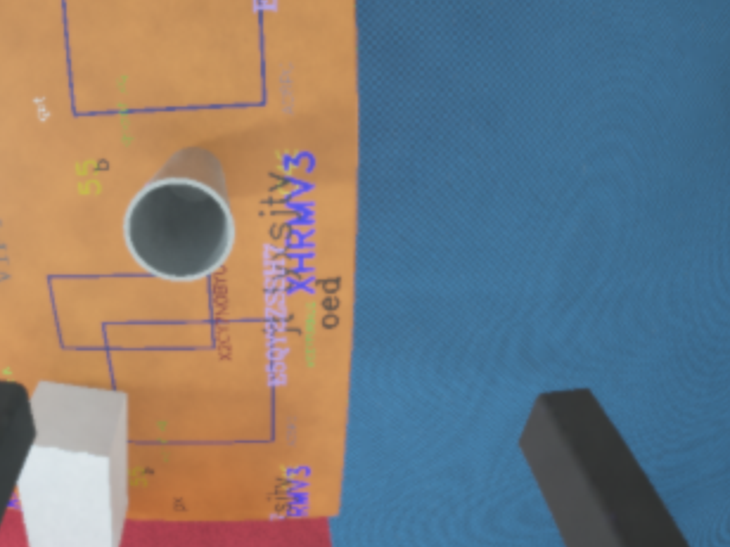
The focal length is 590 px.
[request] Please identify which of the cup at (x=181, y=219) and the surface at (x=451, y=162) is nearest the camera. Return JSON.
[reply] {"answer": "cup at (x=181, y=219)"}
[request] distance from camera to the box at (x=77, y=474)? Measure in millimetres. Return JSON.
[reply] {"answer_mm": 433}
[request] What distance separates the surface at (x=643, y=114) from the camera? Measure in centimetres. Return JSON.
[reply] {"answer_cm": 147.5}
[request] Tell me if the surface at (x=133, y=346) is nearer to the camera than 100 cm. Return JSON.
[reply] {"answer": true}
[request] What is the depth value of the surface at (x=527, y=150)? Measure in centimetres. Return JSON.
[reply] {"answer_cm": 144.5}
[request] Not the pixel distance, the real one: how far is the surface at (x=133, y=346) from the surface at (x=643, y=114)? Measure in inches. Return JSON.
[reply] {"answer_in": 57.7}
